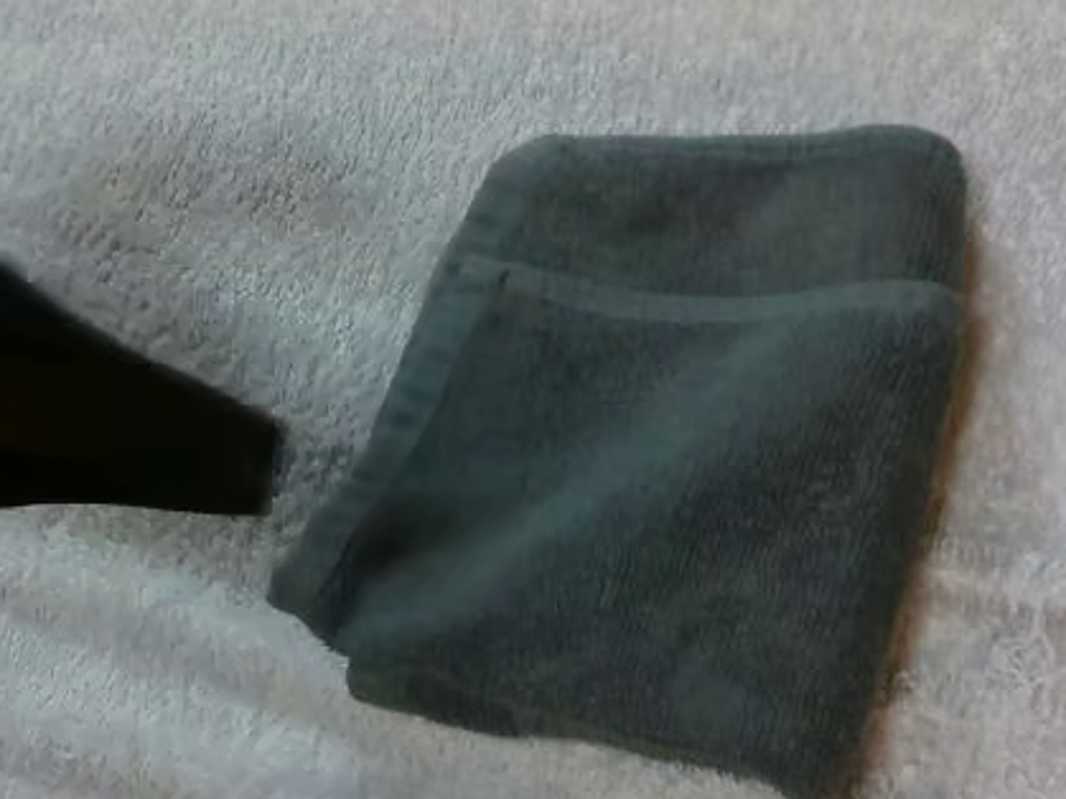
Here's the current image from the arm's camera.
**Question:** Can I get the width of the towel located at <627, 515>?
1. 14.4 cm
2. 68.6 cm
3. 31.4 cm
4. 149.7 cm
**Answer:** 1. 14.4 cm

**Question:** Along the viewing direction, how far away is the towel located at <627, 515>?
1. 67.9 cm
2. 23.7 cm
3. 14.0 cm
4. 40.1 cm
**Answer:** 4. 40.1 cm

